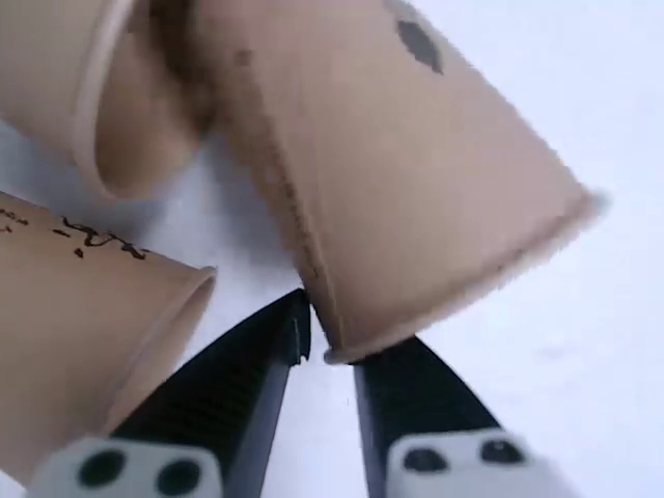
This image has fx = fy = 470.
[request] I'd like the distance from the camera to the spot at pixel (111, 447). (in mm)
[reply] 75
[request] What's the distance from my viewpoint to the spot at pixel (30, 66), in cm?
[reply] 9.2
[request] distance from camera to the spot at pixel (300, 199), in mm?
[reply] 96
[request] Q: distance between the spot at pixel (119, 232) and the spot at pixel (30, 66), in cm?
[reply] 7.7
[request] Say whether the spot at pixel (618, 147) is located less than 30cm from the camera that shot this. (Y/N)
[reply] Y
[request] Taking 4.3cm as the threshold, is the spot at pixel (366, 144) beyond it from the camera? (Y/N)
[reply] Y
